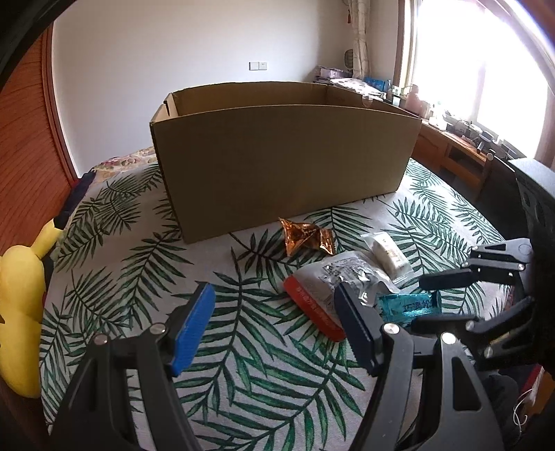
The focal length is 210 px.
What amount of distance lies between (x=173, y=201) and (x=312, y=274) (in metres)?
0.129

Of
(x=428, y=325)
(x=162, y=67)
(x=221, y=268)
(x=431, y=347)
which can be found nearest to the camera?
(x=431, y=347)

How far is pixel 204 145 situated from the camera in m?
0.140

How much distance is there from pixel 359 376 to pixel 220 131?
0.202 meters

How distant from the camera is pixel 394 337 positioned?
2.57 inches

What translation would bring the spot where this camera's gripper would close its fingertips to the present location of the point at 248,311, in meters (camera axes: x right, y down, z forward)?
(-0.021, 0.028, 0.026)

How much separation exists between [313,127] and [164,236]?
0.603ft

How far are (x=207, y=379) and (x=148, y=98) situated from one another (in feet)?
6.754

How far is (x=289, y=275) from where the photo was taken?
0.182 m

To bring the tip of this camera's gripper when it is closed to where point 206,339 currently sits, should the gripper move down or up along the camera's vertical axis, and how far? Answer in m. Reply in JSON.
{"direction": "down", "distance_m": 0.045}

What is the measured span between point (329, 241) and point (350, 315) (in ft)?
0.417

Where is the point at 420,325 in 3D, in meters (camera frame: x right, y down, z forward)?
(0.110, 0.072, 0.122)

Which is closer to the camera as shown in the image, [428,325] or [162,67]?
[428,325]

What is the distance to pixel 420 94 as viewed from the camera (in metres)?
1.114

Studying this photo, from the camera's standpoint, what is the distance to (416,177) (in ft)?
1.115

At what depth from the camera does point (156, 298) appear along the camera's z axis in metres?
0.156

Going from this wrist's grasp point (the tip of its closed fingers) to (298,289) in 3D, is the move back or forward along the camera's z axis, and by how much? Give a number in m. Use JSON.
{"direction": "forward", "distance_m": 0.032}

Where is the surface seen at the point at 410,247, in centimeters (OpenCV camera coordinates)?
(15.4, 1.9, 20.9)

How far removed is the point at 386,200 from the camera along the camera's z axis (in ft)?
0.900

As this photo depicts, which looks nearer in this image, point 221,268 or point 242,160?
point 242,160

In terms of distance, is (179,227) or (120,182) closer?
(179,227)

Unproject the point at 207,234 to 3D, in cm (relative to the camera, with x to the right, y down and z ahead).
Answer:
(-6.8, 0.4, 20.3)

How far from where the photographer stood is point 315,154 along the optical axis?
7.28 inches

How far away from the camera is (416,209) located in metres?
0.264

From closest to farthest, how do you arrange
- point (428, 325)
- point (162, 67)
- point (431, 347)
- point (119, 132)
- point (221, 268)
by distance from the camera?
point (431, 347) < point (428, 325) < point (221, 268) < point (162, 67) < point (119, 132)

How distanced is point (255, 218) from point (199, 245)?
6.3cm

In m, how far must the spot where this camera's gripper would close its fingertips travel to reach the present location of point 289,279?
0.039
